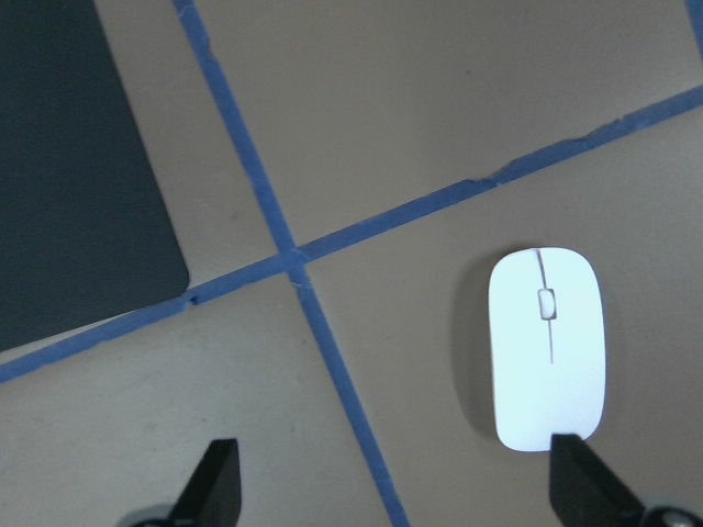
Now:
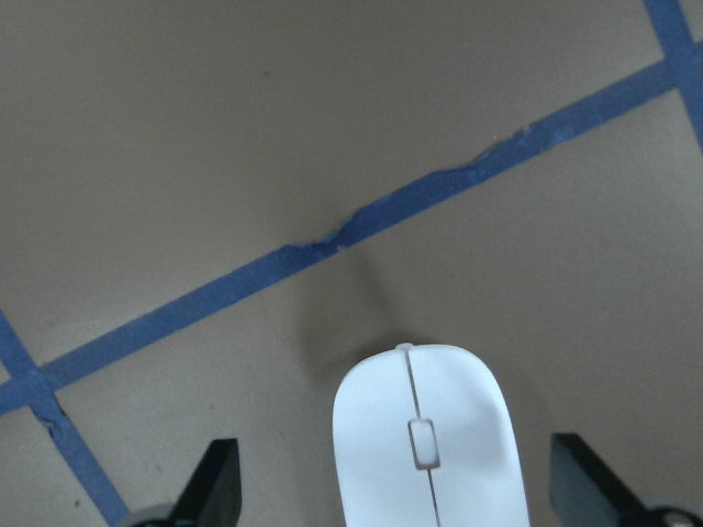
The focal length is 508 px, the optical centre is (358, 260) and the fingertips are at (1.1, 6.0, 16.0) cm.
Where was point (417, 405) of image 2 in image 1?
[544, 280]
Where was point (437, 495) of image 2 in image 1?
[553, 336]
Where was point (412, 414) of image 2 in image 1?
[541, 285]
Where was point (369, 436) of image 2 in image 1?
[513, 297]
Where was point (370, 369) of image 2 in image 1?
[514, 258]
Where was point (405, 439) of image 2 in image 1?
[536, 300]
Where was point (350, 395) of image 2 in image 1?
[501, 272]
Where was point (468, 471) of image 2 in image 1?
[573, 323]
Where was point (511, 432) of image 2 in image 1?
[600, 303]
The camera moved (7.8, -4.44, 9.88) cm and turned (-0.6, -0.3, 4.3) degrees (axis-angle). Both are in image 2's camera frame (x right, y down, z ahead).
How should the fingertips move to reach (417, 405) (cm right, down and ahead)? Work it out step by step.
Match in image 1: (544, 280)
Lens distortion: small
Corrected for the turn = (544, 280) rotated by (0.6, 0.3, -4.3) degrees = (548, 261)
Disparity in y = 261 - 405 = -144 px
Pixels from centre = 261 - 260 = 1 px
Depth = (focal length * move down - pixels from centre * move ahead) / disparity = (508 * (-4.44) - 1 * 9.88) / (-144) = (-2255.52 - 9.88) / (-144) = -2265.4 / (-144) = 15.7 cm
Right of the camera = (x - centre x) * depth / focal length = (417 - 358) * 15.7 / 508 = 1.8 cm
Down from the camera = (y - centre y) * depth / focal length = (405 - 260) * 15.7 / 508 = 4.5 cm
From the fingertips = (right, down, depth) - fingertips = (1.8, 4.5, 15.7) - (1.1, 6.0, 16.0) = (0.7, -1.5, -0.3) cm
If I closed now, would that point be between the fingertips? maybe
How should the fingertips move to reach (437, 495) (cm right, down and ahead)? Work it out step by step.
Match in image 1: (553, 336)
Lens distortion: small
Corrected for the turn = (553, 336) rotated by (0.6, 0.3, -4.3) degrees = (561, 316)
Disparity in y = 316 - 495 = -179 px
Pixels from centre = 316 - 260 = 56 px
Depth = (focal length * move down - pixels from centre * move ahead) / disparity = (508 * (-4.44) - 56 * 9.88) / (-179) = (-2255.52 - 553.28) / (-179) = -2808.8 / (-179) = 15.7 cm
Right of the camera = (x - centre x) * depth / focal length = (437 - 358) * 15.7 / 508 = 2.4 cm
Down from the camera = (y - centre y) * depth / focal length = (495 - 260) * 15.7 / 508 = 7.3 cm
From the fingertips = (right, down, depth) - fingertips = (2.4, 7.3, 15.7) - (1.1, 6.0, 16.0) = (1.3, 1.3, -0.3) cm
If I closed now, would that point be between the fingertips? maybe
